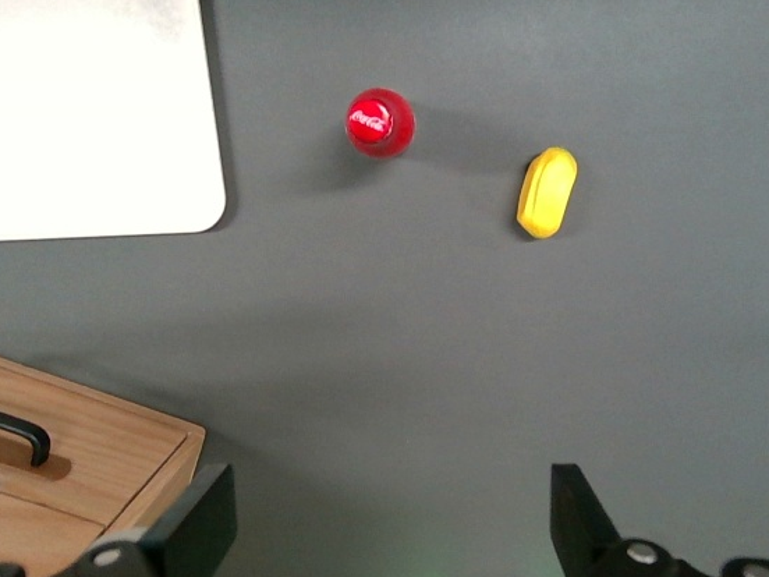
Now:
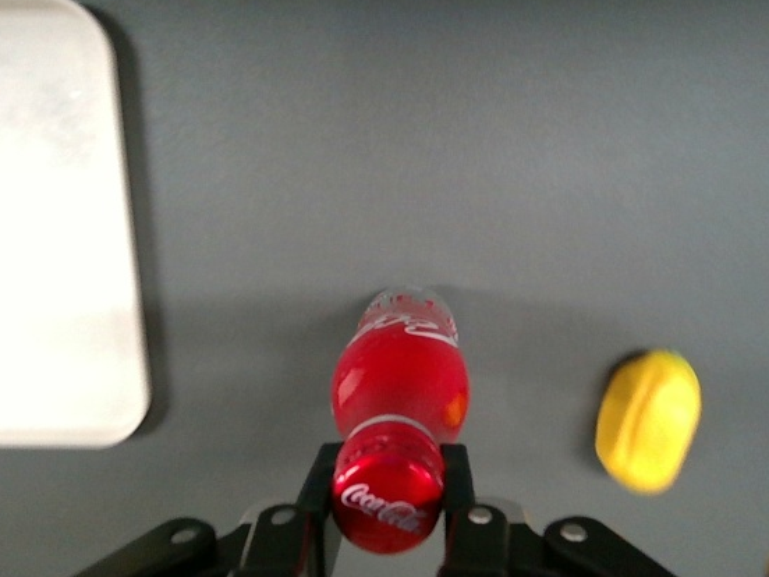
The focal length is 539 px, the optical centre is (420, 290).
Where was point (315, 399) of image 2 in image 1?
[334, 195]
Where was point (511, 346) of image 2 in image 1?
[460, 153]
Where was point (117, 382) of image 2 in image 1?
[204, 190]
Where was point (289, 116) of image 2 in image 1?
[309, 2]
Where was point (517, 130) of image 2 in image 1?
[456, 6]
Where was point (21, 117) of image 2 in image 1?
[133, 9]
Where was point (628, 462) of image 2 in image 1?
[533, 215]
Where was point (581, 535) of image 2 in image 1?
on the gripper
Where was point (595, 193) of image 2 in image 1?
[508, 46]
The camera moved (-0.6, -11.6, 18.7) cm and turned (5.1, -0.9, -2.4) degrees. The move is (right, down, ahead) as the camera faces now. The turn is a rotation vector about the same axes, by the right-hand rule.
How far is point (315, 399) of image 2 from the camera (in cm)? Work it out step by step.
In image 1: (334, 195)
Lens distortion: small
Corrected for the turn = (334, 195) rotated by (-5.1, 0.9, 2.4) degrees = (347, 241)
Shift in y = 241 - 399 = -158 px
Pixels from centre = 241 - 290 = -49 px
Depth = (focal length × move down - pixels from centre × move ahead) / shift = (539 × (-11.6) - (-49) × 18.7) / (-158) = (-6252.4 - (-916.3)) / (-158) = -5336.1 / (-158) = 33.8 cm
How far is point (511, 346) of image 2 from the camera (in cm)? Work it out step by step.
In image 1: (460, 153)
Lens distortion: small
Corrected for the turn = (460, 153) rotated by (-5.1, 0.9, 2.4) degrees = (472, 205)
Shift in y = 205 - 346 = -141 px
Pixels from centre = 205 - 290 = -85 px
Depth = (focal length × move down - pixels from centre × move ahead) / shift = (539 × (-11.6) - (-85) × 18.7) / (-141) = (-6252.4 - (-1589.5)) / (-141) = -4662.9 / (-141) = 33.1 cm
